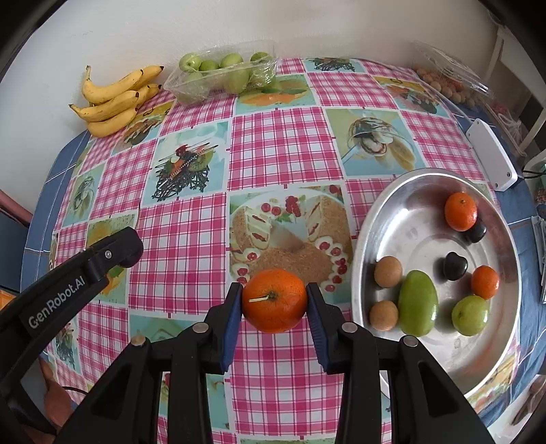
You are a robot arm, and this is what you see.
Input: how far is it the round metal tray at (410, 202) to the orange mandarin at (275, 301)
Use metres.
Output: 0.167m
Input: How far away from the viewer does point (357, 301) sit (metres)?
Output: 0.133m
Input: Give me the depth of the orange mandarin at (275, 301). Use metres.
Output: 0.101m
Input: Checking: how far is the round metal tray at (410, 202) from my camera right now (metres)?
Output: 0.174m
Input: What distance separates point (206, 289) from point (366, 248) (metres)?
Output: 0.143m
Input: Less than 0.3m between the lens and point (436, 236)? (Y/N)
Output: Y
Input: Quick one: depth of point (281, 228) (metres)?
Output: 0.193m
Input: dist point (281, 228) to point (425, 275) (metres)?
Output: 0.138m
